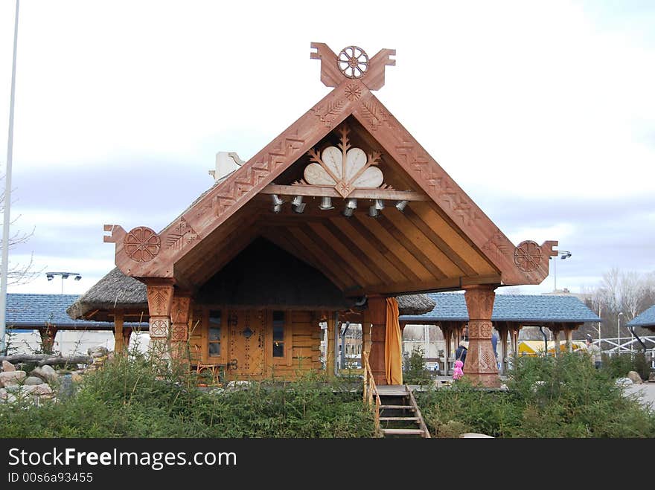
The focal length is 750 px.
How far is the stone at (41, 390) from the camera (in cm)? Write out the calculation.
Endpoints: (31, 391), (52, 390)
Real span ≈ 37.4 cm
Span in the image = √((52 - 31)² + (391 - 390)²) = 21 px
Distance from the camera = focal length · real span / span in the image = 750 · 37.4 / 21 = 1335.7 cm
